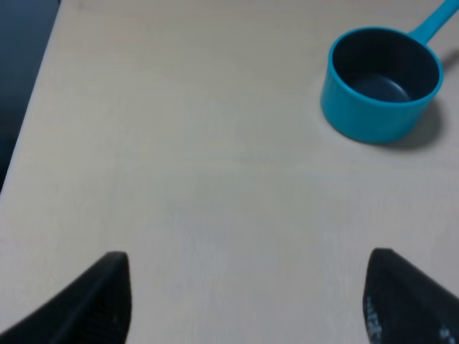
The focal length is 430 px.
- the saucepan side relative to gripper (left/right): Right.
- forward gap from fingertips along the approach axis to the saucepan: 0.39 m.
